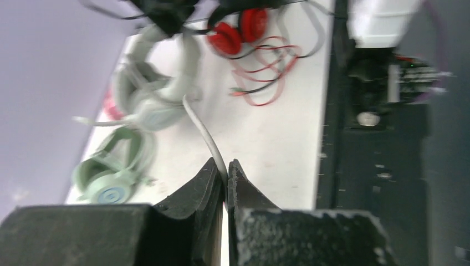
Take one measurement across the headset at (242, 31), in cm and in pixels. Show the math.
Real size ≈ 13.3 cm
Endpoints: (211, 30), (265, 32)
Size in the image = √((265 - 211)² + (32 - 30)²) = 54 px
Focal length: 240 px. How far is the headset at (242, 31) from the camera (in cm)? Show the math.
Depth = focal length × real size / size in the image = 240 × 13.3 / 54 = 59.1 cm
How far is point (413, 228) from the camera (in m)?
0.362
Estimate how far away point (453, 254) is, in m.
0.336
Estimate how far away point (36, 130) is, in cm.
63.9
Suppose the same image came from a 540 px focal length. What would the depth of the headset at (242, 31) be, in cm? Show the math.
Depth = focal length × real size / size in the image = 540 × 13.3 / 54 = 133.0 cm
